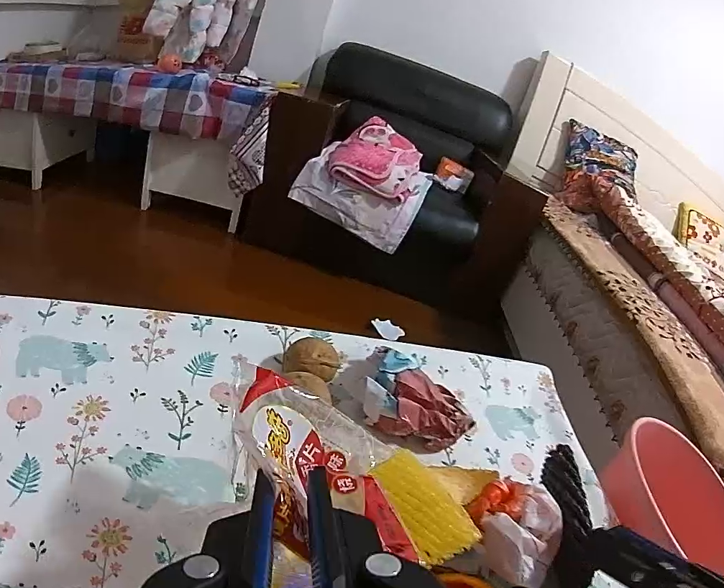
The spot at pixel <183, 102> to the spot at pixel <267, 139>, how far, in cm? Round it. Answer: 31 cm.
Please tell me the depth of the spot at pixel <202, 25> as seen from the camera. [cm] Round it. Answer: 134 cm.
The spot at pixel <262, 130> is how far from the camera, in cm? Round it. Answer: 130 cm.
Which is farther from the spot the photo was taken from, the spot at pixel <259, 563> or the spot at pixel <183, 102>? Answer: The spot at pixel <183, 102>.
Tell which is farther away: the spot at pixel <267, 139> or the spot at pixel <2, 531>. Answer: The spot at pixel <267, 139>.
What's the distance from my viewpoint to the spot at pixel <379, 13>, in cm? Round it. Answer: 171 cm.
Distance, the spot at pixel <379, 13> to the spot at pixel <202, 25>, in cm? Round it. Answer: 80 cm.
